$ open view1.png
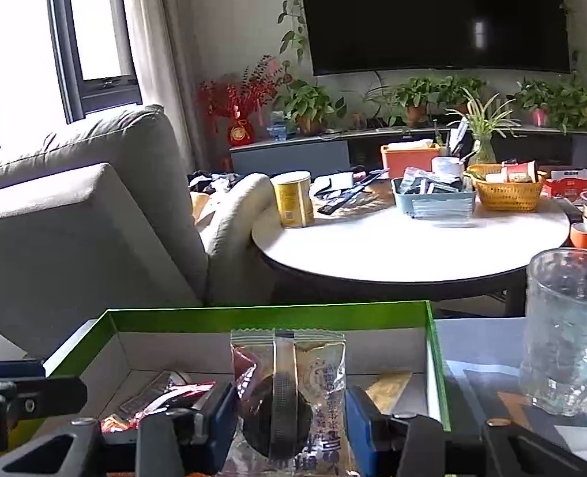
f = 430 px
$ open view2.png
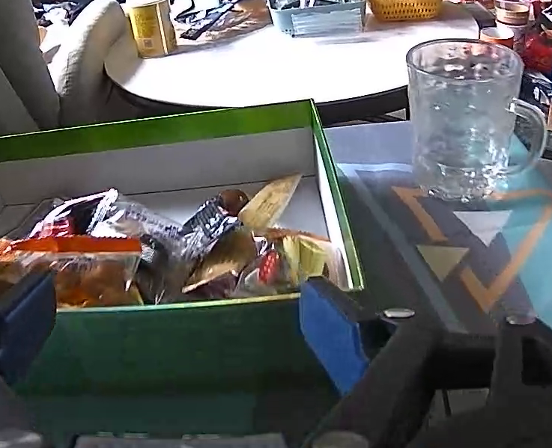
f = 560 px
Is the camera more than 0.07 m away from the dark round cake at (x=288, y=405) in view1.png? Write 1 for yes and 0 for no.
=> 1
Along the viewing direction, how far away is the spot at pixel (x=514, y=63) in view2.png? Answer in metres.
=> 0.36
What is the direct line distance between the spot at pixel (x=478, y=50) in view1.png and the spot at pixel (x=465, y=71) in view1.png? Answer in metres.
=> 0.16
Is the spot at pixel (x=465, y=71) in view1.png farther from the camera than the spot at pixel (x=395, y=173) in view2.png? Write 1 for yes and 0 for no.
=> 1
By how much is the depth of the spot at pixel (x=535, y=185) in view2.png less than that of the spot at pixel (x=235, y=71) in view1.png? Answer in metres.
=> 2.08
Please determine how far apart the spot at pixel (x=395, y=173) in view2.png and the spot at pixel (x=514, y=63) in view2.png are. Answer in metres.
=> 0.13
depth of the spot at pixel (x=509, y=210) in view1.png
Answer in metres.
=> 0.91
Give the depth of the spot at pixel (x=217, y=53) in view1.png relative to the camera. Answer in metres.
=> 2.45
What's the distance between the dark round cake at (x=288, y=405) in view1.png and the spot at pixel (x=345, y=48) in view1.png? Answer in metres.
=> 2.51
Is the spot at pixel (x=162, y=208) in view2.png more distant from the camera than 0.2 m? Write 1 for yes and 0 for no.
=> 1
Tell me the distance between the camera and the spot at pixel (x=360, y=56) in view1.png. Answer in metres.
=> 2.33
